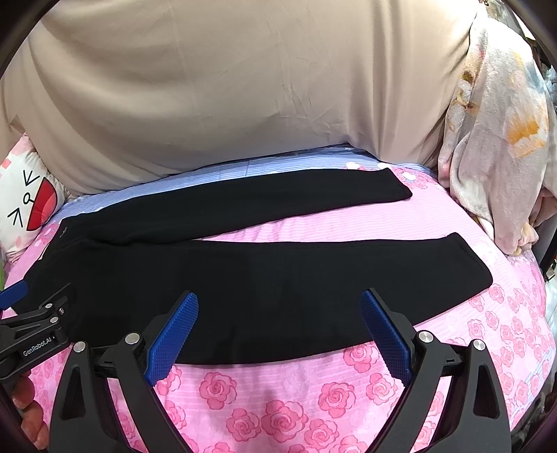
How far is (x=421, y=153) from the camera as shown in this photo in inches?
18.58

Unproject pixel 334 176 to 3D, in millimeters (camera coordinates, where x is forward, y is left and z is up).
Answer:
(433, -116, 122)

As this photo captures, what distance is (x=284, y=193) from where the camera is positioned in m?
0.393

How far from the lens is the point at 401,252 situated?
269 millimetres

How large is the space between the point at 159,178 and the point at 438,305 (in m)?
0.658

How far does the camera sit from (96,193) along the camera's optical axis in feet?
1.668

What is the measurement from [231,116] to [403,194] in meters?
0.382

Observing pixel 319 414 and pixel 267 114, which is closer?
pixel 319 414

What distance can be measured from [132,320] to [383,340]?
0.863 ft

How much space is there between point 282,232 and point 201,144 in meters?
0.280

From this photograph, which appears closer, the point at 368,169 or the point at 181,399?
the point at 181,399

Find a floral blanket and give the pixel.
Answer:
[497,139]

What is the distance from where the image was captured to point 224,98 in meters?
0.344

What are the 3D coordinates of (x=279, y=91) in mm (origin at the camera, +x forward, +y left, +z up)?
(354, 1, 278)

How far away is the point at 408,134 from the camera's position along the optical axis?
0.436 metres

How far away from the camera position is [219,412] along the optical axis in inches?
5.41

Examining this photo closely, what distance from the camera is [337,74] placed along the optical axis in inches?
13.55

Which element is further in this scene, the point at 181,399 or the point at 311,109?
the point at 311,109
